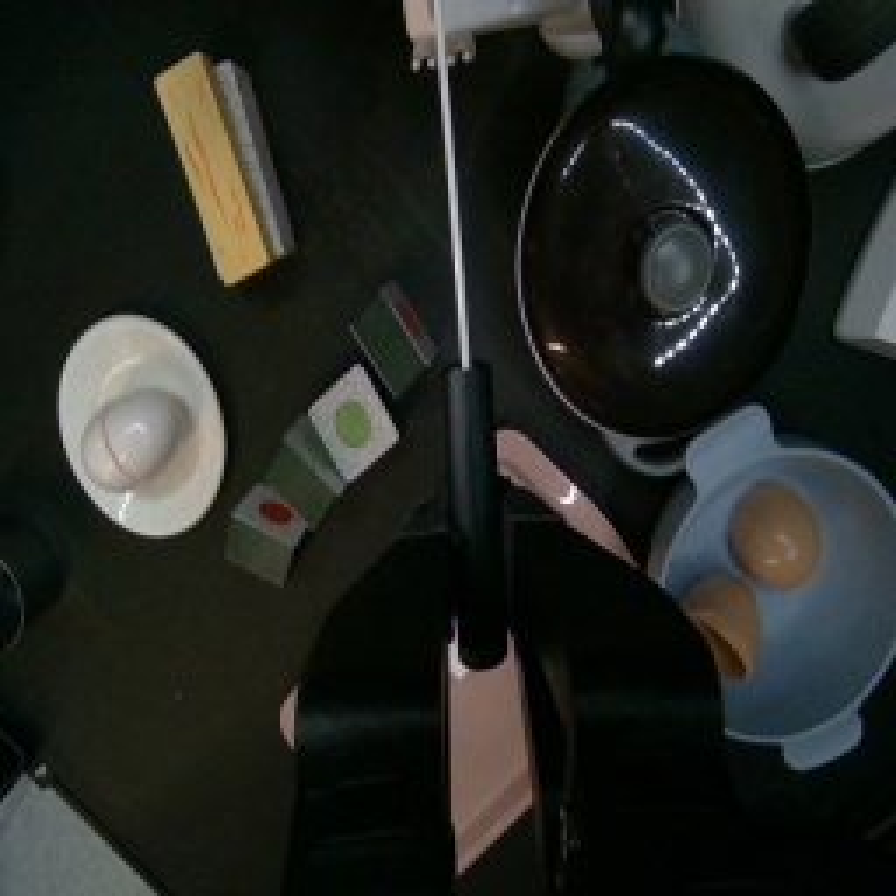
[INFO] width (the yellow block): 41 mm.
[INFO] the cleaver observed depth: 113 mm.
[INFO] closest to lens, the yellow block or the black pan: The black pan.
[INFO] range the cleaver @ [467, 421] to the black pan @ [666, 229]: 129 mm.
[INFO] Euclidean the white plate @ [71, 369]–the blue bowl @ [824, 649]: 435 mm.
